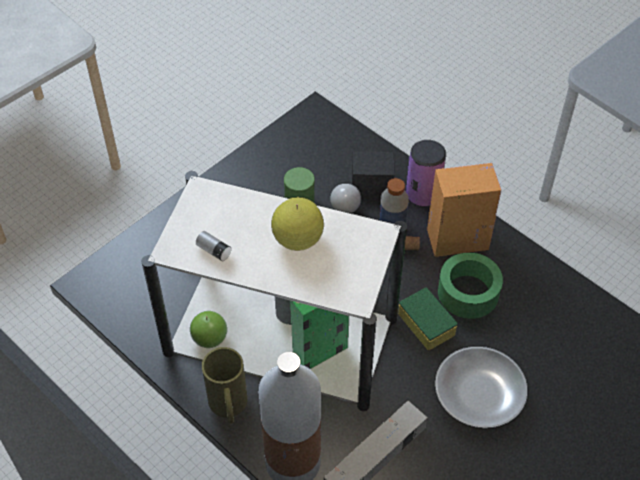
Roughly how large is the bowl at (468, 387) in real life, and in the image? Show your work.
True size ≈ 14.8 cm
Endpoints: (436, 387), (526, 387)
Size in the image = 526 − 436 = 90 px
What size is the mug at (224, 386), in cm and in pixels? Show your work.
True size ≈ 12.0 cm
Endpoints: (220, 347), (229, 422)
Size in the image = √((229 − 220)² + (422 − 347)²) = 76 px
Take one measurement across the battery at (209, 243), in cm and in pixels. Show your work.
True size ≈ 5.5 cm
Endpoints: (197, 236), (228, 255)
Size in the image = √((228 − 197)² + (255 − 236)²) = 36 px
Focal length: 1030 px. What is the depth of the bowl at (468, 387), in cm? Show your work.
Distance = focal length × true size ÷ size in the image = 1030 × 14.8 ÷ 90 = 169.4 cm
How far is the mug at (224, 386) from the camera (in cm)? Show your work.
Distance = focal length × true size ÷ size in the image = 1030 × 12.0 ÷ 76 = 162.6 cm
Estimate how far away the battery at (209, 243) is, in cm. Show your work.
Distance = focal length × true size ÷ size in the image = 1030 × 5.5 ÷ 36 = 157.4 cm
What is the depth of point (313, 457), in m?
1.563
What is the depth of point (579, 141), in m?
2.977
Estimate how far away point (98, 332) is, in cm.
179.6
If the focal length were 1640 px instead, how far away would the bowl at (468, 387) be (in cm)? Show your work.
Distance = focal length × true size ÷ size in the image = 1640 × 14.8 ÷ 90 = 269.7 cm
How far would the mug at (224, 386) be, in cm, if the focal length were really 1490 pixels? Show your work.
Distance = focal length × true size ÷ size in the image = 1490 × 12.0 ÷ 76 = 235.3 cm
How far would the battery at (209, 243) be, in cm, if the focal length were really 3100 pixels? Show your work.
Distance = focal length × true size ÷ size in the image = 3100 × 5.5 ÷ 36 = 473.6 cm
